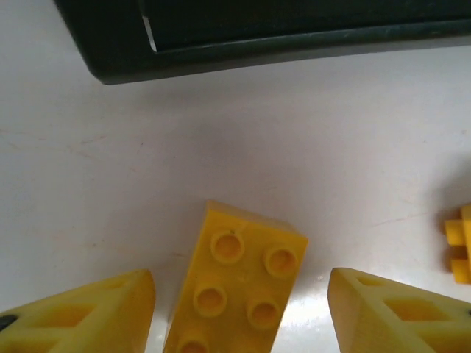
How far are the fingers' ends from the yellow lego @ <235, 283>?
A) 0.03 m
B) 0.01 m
B
